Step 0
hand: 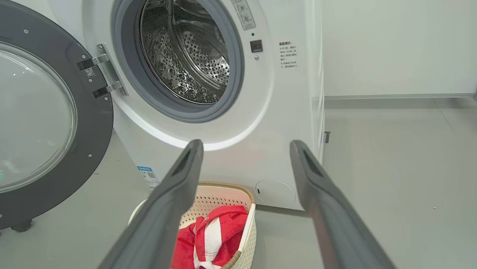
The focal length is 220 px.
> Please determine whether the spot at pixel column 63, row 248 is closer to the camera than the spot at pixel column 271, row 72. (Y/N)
N
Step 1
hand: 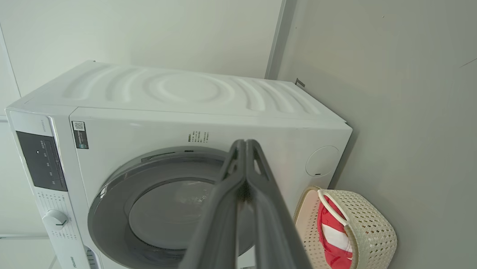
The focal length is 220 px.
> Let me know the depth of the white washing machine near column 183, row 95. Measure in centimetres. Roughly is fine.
61cm
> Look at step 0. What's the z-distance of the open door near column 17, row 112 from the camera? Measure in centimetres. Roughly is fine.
41cm
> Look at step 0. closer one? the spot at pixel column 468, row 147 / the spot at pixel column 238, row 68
The spot at pixel column 238, row 68
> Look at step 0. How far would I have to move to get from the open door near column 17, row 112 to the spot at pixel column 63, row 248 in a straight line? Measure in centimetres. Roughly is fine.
52cm
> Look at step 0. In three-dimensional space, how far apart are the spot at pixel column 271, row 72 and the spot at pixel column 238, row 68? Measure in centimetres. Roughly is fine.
7cm
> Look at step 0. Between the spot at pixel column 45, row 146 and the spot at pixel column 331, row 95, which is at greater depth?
The spot at pixel column 331, row 95
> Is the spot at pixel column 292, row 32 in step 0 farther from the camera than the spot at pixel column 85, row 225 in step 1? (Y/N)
N
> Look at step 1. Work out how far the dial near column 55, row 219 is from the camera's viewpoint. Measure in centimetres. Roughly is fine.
51cm
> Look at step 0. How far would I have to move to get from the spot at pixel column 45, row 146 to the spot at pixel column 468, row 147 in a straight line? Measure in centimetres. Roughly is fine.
121cm
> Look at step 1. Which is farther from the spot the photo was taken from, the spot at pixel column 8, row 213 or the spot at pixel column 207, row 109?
The spot at pixel column 8, row 213
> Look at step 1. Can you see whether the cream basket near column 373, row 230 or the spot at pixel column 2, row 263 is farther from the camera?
The spot at pixel column 2, row 263
